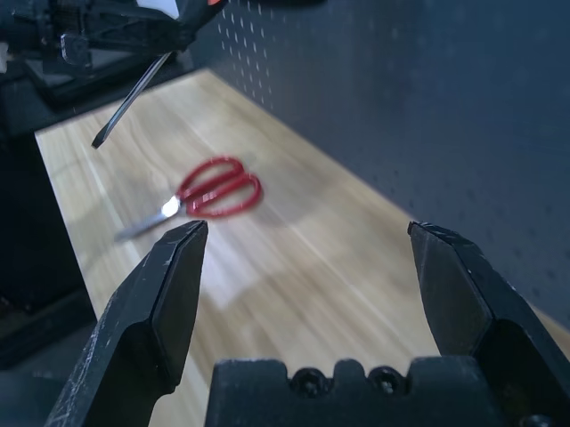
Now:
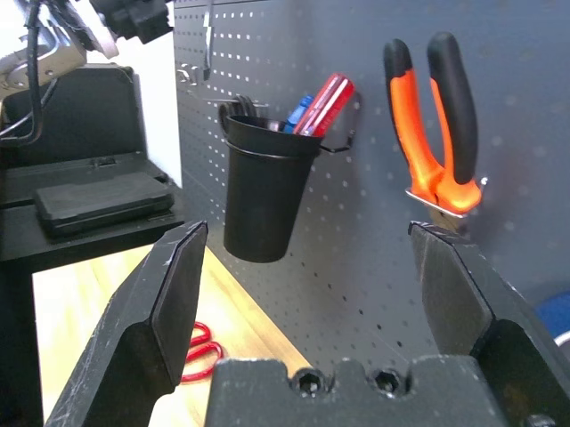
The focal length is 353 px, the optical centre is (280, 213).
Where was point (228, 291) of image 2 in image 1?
[255, 123]
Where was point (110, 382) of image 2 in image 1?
on the gripper
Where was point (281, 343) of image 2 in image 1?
[327, 167]
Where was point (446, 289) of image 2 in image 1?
on the gripper
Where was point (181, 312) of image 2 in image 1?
on the gripper
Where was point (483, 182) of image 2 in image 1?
out of view
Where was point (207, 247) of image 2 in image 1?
[224, 82]
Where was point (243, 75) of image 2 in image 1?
out of view
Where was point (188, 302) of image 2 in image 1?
on the gripper
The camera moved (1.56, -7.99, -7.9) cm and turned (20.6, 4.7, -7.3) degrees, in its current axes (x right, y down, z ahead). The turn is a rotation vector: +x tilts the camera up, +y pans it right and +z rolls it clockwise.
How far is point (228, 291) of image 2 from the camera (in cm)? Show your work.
Match in image 1: (255, 123)
Lens distortion: small
With the camera's turn undone = (255, 123) rotated by (-20.6, -4.7, 7.3) degrees = (230, 247)
Parallax in y = 247 - 291 = -44 px
Pixels from centre = 247 - 213 = 34 px
Depth = (focal length * move down - pixels from centre * move ahead) / parallax = (353 * (-7.99) - 34 * (-7.9)) / (-44) = (-2820.47 - (-268.6)) / (-44) = -2551.87 / (-44) = 58.0 cm
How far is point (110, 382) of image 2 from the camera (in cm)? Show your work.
Match in image 1: it moves with the camera, so can't triangulate
Depth by eye ~ 6.9 cm
